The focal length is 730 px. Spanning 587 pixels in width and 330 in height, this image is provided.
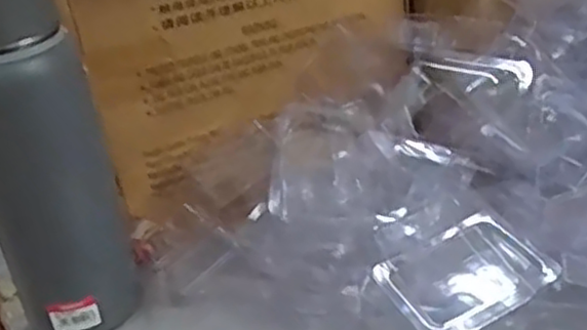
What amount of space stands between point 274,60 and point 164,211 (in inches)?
6.24

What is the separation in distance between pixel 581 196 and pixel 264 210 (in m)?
0.220

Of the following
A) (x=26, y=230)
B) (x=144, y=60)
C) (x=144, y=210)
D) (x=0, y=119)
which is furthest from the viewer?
(x=144, y=210)

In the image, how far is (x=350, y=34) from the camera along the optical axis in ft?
2.057

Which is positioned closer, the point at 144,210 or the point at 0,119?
the point at 0,119

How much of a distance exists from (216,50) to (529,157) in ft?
0.844

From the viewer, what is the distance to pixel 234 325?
51.9cm

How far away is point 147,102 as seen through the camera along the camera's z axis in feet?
1.883

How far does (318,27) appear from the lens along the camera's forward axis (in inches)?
24.25

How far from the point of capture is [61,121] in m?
0.464

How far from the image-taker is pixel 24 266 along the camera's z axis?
1.698 ft

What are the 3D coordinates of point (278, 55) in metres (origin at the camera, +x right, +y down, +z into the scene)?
(-0.012, -0.092, 0.612)

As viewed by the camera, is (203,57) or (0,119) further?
(203,57)

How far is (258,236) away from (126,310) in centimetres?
11.7

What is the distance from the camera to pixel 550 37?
53.4 cm

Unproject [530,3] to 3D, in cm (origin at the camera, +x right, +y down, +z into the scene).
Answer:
(17.5, -11.9, 52.4)

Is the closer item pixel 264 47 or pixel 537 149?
pixel 537 149

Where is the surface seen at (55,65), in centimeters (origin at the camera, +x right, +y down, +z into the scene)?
(-14.2, -6.0, 44.7)

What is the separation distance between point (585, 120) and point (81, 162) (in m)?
0.334

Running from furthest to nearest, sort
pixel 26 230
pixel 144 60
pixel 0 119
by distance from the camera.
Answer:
pixel 144 60 → pixel 26 230 → pixel 0 119

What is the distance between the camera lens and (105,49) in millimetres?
546

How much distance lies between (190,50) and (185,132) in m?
0.070

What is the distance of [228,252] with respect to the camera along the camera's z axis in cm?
52.7
